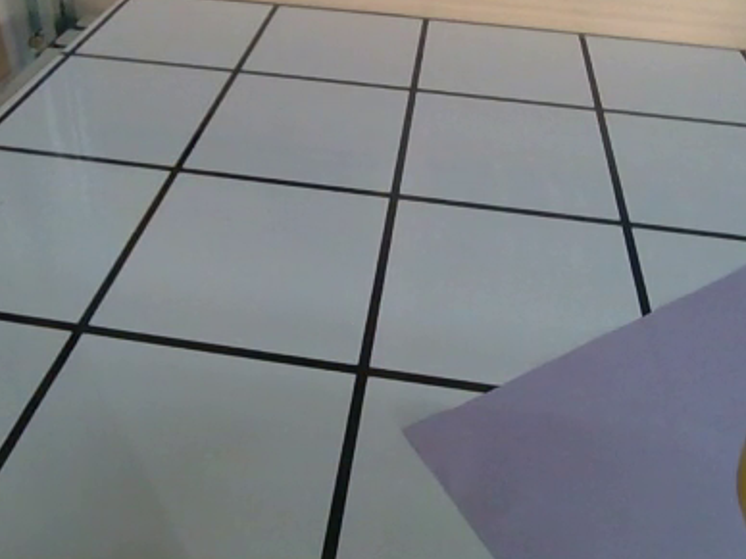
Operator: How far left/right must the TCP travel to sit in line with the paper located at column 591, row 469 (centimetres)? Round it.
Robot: The lateral shift required before the jaws line up with the paper located at column 591, row 469 is 7 cm to the right.
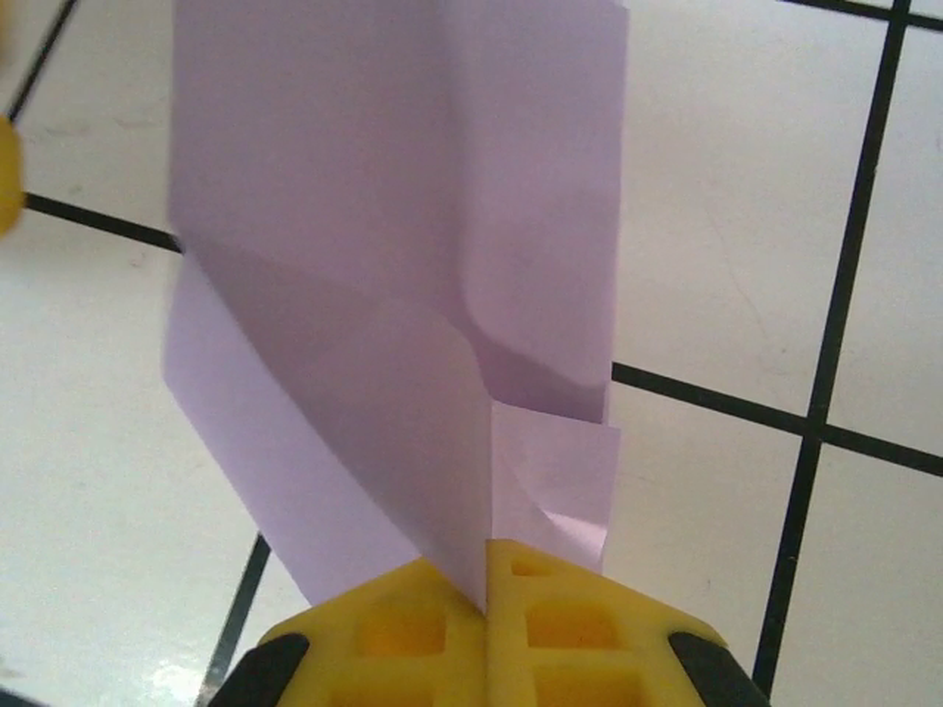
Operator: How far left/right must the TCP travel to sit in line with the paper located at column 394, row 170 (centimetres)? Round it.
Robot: The lateral shift required before the jaws line up with the paper located at column 394, row 170 is 2 cm to the left.
